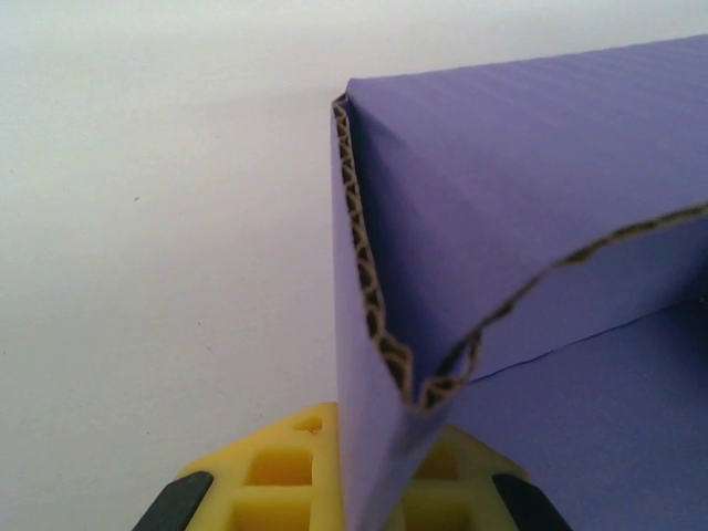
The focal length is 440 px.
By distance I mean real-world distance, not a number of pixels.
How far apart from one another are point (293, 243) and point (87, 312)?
74 mm

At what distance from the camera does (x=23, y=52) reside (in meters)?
0.18

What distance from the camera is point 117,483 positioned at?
0.13m

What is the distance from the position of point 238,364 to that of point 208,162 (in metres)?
0.08

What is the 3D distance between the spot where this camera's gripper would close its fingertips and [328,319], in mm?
62

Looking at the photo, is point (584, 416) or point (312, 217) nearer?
point (584, 416)

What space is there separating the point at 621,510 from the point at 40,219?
216mm

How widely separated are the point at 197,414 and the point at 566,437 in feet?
0.38

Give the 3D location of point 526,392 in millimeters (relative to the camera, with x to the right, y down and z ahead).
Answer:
(57, 41, 140)

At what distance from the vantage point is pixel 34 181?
162mm

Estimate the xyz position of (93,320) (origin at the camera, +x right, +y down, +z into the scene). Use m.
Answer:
(-0.087, 0.018, 0.146)

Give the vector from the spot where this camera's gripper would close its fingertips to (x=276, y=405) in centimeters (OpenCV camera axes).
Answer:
(-2.6, 1.1, 4.8)

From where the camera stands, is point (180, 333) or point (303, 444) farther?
point (180, 333)

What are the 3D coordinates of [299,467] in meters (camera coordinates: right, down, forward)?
(-0.009, 0.034, 0.073)

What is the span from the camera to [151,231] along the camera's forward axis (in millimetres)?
158

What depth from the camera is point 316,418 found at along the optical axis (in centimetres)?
8.3

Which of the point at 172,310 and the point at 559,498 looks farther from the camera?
the point at 172,310

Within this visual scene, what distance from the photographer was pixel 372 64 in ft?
0.63

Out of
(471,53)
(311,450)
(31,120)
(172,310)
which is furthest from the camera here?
(471,53)

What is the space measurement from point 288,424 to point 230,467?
0.053 feet

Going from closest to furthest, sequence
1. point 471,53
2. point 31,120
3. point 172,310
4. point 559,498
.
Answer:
point 559,498, point 172,310, point 31,120, point 471,53

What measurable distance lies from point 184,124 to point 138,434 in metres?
0.12

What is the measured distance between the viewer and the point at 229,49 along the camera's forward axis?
0.19m

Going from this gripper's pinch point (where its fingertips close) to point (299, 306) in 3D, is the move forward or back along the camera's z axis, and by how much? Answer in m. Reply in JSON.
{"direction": "forward", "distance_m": 0.059}

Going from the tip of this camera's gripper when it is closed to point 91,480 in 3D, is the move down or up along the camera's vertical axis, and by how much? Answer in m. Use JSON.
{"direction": "down", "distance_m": 0.030}

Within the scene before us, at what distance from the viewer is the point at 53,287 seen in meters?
0.15

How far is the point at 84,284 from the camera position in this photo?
5.88 inches
